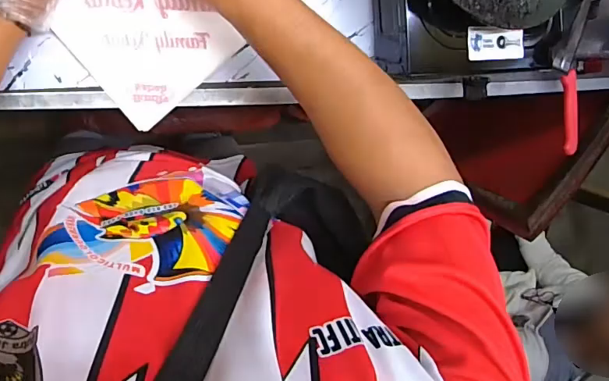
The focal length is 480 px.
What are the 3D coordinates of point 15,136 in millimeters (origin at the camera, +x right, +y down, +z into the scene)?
(-903, -150, 1306)

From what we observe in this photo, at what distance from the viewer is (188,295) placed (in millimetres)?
313

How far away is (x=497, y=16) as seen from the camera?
18.33 inches

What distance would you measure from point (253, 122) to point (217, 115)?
9.7 cm

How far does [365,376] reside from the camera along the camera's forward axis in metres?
0.250

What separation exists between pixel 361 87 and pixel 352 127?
0.032 meters

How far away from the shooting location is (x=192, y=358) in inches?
10.06

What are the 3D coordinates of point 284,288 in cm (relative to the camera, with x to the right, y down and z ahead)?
(-1.0, 6.4, 31.4)

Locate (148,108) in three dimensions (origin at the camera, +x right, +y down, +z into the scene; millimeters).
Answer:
(-168, -89, 494)

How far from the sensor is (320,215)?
46.6 cm

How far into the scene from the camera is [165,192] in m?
0.406

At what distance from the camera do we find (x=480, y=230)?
1.188ft

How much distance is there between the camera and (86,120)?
99.0cm

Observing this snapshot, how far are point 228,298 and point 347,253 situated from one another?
0.212 meters

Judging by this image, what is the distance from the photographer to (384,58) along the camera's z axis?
55.2 centimetres
